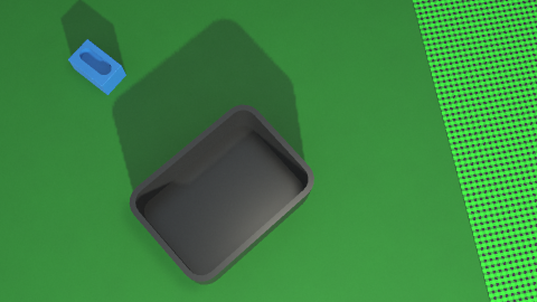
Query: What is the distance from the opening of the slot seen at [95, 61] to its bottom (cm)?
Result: 1.3
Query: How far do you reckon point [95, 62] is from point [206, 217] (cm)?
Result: 26.6
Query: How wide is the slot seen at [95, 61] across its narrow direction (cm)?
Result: 2.0
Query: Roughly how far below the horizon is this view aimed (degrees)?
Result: 76
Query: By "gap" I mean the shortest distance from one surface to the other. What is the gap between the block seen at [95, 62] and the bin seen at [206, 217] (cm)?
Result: 14.8
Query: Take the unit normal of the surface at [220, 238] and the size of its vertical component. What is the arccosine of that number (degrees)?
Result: 0
